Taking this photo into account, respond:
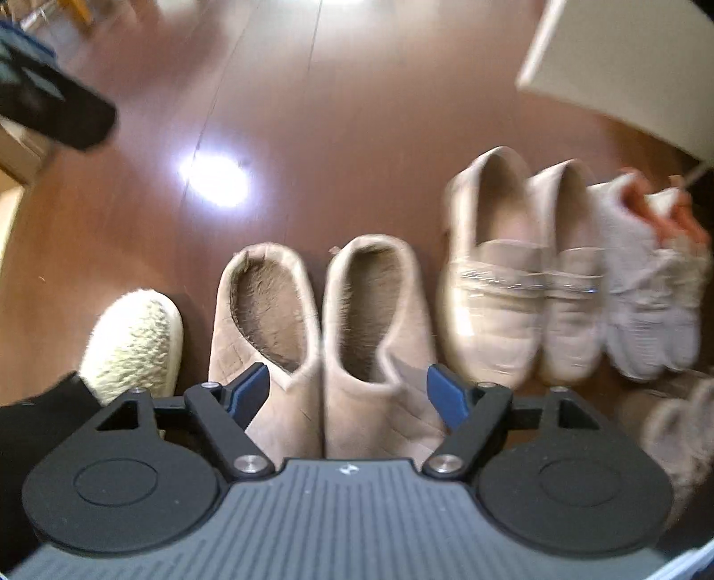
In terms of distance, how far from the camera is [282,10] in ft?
1.494

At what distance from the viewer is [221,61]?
16.33 inches

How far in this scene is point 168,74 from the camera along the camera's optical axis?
0.422 m

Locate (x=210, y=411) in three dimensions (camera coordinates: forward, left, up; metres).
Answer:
(0.074, 0.036, -0.031)

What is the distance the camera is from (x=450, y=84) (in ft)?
1.228

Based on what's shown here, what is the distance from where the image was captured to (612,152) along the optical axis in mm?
342

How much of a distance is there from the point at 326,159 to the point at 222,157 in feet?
0.426

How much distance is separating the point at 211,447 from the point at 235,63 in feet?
1.778

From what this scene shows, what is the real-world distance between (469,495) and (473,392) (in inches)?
1.95

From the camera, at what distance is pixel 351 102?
0.368 meters

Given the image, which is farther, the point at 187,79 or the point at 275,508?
the point at 187,79

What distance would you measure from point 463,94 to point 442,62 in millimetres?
76

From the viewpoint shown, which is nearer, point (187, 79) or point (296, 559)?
point (296, 559)

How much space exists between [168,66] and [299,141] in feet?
1.195

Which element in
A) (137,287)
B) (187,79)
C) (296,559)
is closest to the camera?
(296,559)

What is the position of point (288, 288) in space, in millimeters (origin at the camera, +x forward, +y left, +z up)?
(260, 51, 0)

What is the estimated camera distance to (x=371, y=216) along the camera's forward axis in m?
0.324

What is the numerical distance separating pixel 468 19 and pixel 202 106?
48.6cm

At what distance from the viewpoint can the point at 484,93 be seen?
36.9cm

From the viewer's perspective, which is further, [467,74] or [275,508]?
[467,74]

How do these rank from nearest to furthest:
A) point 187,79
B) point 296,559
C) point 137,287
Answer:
1. point 296,559
2. point 137,287
3. point 187,79

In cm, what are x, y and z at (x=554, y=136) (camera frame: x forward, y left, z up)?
(34.8, -27.0, 20.2)

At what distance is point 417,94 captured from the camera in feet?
1.210
